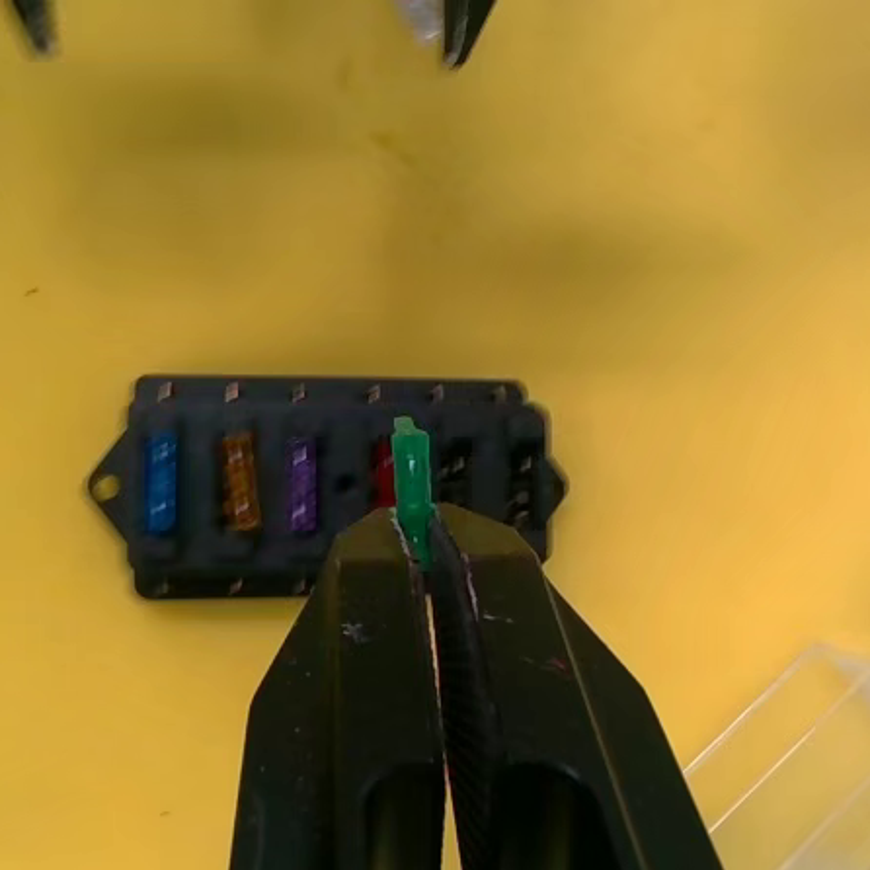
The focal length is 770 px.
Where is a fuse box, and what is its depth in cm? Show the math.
Position in the image: (322, 490)
Edges: (86, 487), (566, 487)
Apparent span = 566 - 86 = 480 px
Real span ~ 10.8 cm
Distance from the camera = focal length * real span / apparent span = 770 * 10.8 / 480 = 17.3 cm
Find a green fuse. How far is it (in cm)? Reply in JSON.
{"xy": [410, 474], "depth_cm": 9.3}
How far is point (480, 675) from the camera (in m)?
0.065
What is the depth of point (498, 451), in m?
0.169
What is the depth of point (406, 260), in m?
0.187
